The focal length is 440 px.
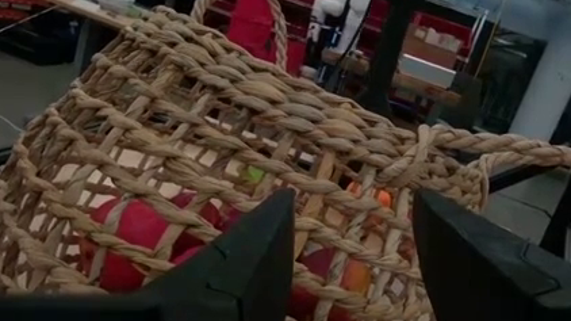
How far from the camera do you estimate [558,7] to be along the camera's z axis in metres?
4.076

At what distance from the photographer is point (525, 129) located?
169.34 inches

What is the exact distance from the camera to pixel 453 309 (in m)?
0.082

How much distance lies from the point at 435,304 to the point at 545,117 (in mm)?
4922

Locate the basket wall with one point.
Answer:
(195, 145)

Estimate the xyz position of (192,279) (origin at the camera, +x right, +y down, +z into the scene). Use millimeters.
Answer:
(-13, 17, 65)

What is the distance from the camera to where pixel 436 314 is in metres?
0.090

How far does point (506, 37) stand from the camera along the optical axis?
13.798 feet

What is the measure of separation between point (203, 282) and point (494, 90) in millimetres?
4851

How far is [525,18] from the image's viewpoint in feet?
13.661

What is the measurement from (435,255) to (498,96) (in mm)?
4842

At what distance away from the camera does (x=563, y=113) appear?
165.20 inches

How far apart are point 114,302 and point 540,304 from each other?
2.06 inches

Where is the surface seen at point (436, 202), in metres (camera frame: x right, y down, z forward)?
(0.033, 0.009, 0.094)

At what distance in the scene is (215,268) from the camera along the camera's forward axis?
2.68 inches
